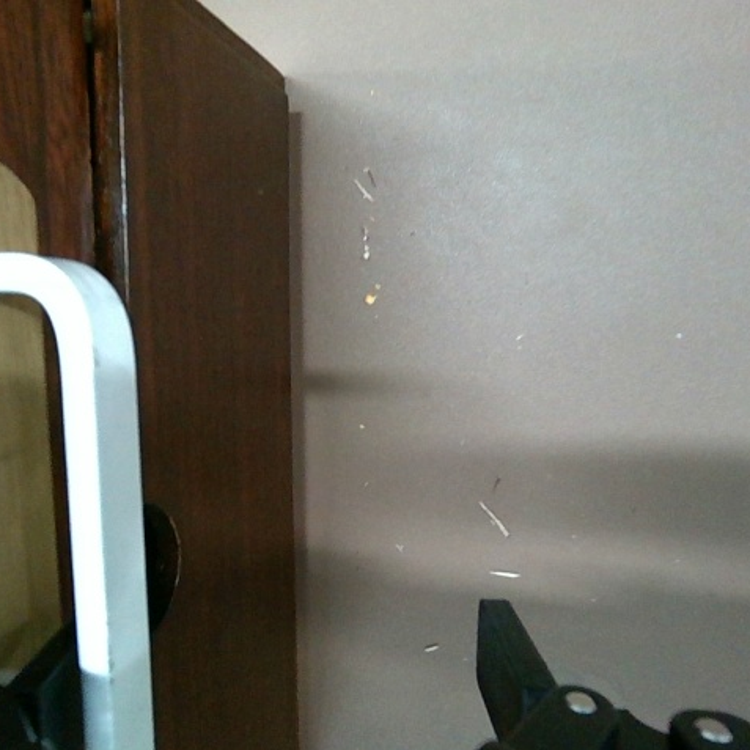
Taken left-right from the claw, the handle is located 4 centimeters to the left.
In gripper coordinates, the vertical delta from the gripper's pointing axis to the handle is 8 centimeters up.
